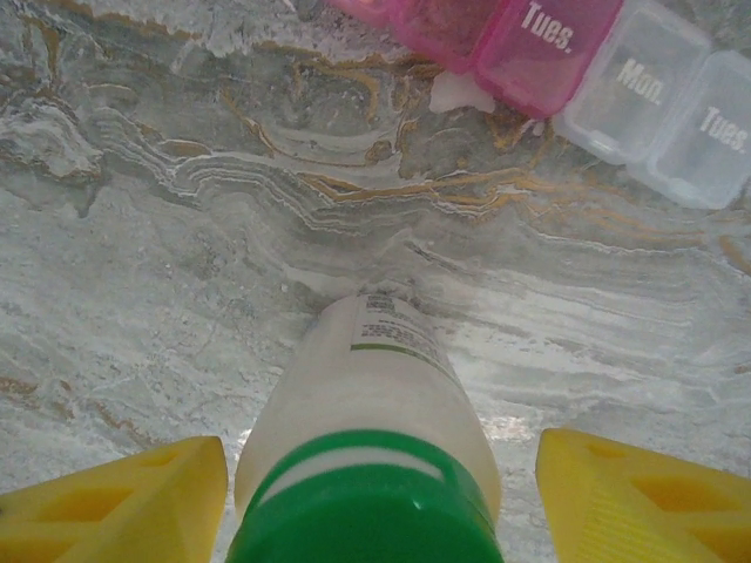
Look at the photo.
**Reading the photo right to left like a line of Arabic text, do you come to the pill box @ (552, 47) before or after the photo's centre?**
before

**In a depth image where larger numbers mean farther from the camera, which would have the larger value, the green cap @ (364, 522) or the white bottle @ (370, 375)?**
the white bottle

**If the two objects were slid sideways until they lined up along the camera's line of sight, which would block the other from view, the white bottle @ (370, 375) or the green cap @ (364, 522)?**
the green cap

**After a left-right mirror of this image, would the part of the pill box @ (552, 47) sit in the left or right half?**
left

